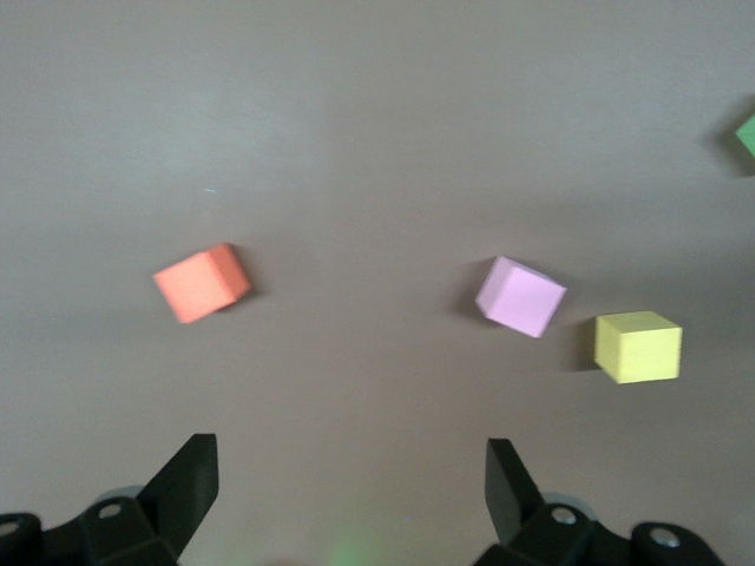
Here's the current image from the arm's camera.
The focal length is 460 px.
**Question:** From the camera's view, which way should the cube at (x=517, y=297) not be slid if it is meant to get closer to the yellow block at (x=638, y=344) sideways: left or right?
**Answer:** Left

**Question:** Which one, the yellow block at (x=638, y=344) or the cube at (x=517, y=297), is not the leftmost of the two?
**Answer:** The yellow block

